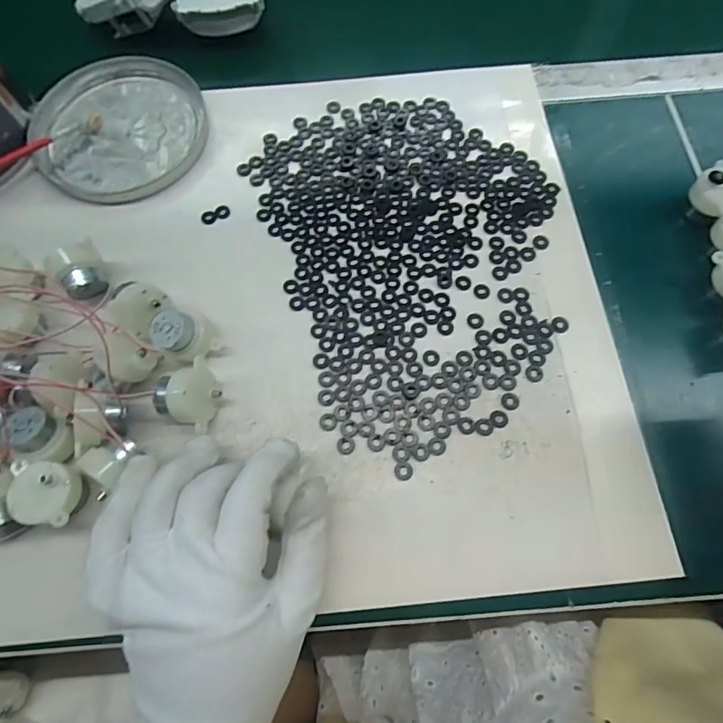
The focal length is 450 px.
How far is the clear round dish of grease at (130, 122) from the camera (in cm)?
34.8
